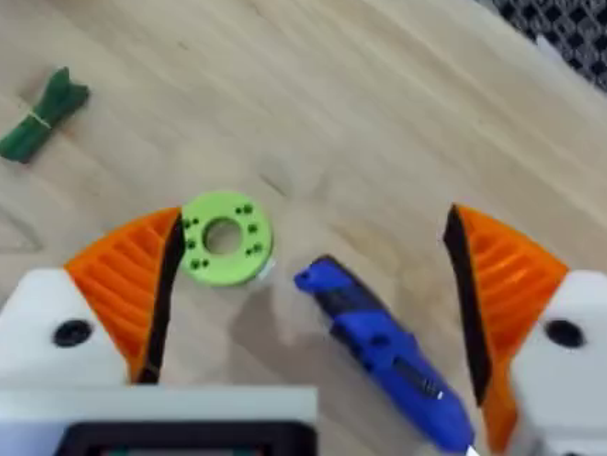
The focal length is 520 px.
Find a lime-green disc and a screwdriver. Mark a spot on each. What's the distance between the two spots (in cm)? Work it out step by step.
Lime-green disc: pixel (225, 236), depth ≈ 48.6 cm
Screwdriver: pixel (383, 350), depth ≈ 43.8 cm
Offset in the image plane ≈ 16.9 cm
Depth offset = 48.6 - 43.8 = 4.8 cm
Total distance = sqrt(offset in the image plane^2 + depth offset^2) = sqrt(16.9^2 + 4.8^2) = 17.6 cm
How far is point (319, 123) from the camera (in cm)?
52.8
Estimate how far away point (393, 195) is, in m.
0.516
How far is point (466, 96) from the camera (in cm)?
55.1
